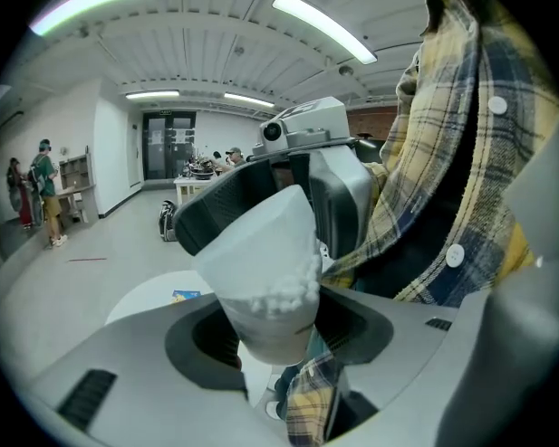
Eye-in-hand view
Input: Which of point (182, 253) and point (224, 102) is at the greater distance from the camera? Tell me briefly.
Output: It's point (224, 102).
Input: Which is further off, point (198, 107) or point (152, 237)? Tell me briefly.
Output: That's point (198, 107).
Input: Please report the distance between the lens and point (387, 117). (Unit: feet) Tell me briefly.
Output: About 5.6 feet from the camera.
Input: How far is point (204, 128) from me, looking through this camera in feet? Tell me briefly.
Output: Estimated at 12.1 feet.
